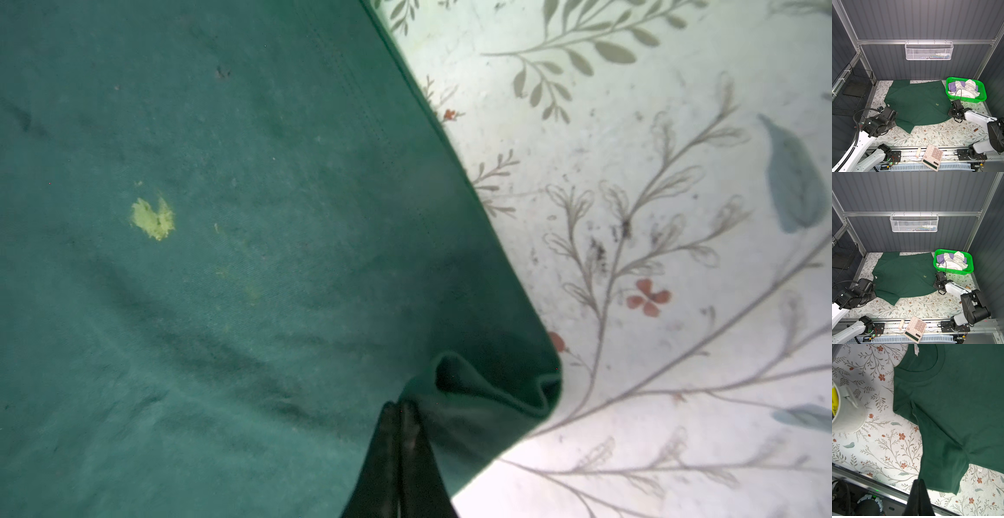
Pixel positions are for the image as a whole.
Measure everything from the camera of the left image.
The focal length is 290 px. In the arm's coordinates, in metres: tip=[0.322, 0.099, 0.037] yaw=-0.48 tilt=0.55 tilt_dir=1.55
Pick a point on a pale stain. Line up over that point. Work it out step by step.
Pale stain: at (153, 219)
Where the gripper would land: (398, 419)
Offset right in the image ≈ -0.124 m
Offset up in the image ≈ 0.066 m
Image right, in the arm's axes = (cos(yaw), sin(yaw)) = (cos(-0.48), sin(-0.48)) = (0.887, -0.462)
Image up, in the arm's axes = (-sin(yaw), cos(yaw)) = (0.462, 0.887)
Move = offset right · image right + offset up · image up = -0.124 · (0.887, -0.462) + 0.066 · (0.462, 0.887) = (-0.079, 0.116) m
Target = tip + move = (0.322, 0.099) + (-0.079, 0.116) = (0.243, 0.215) m
Length of the move = √((-0.079)² + 0.116²) = 0.140 m
Lined up already (within 0.02 m)? 0.140 ≥ 0.02, so no
